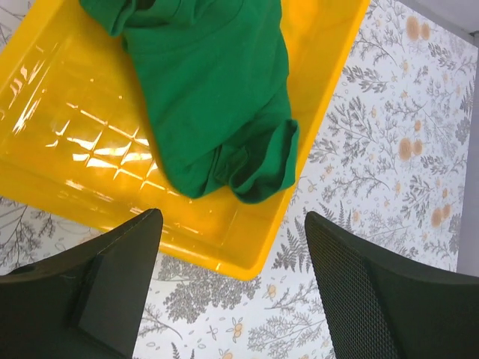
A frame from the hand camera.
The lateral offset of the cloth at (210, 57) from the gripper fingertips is 0.018 metres to the left.
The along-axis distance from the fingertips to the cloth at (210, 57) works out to 0.143 metres.
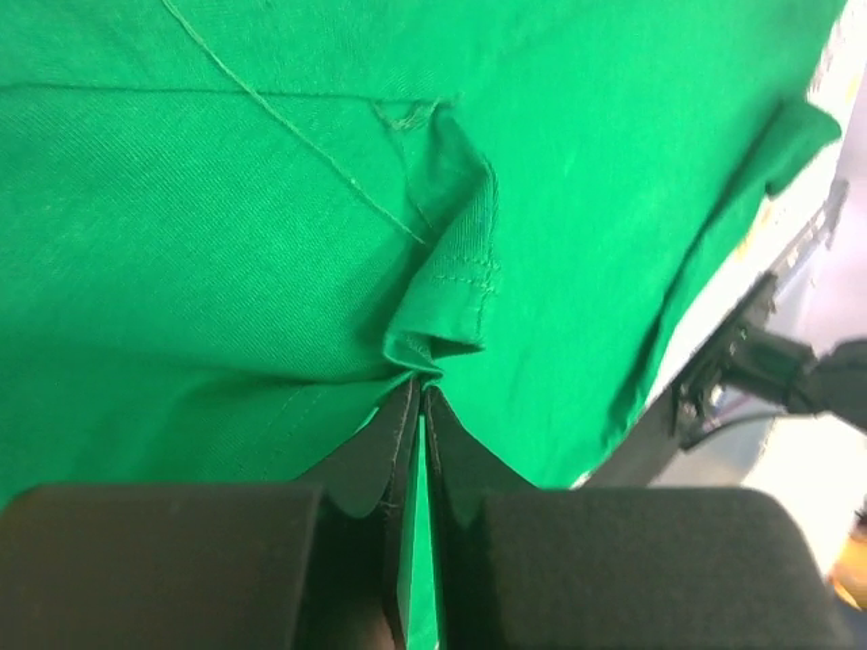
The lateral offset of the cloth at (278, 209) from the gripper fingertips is 0.037 metres to the left.
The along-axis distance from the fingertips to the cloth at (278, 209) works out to 0.032 metres.
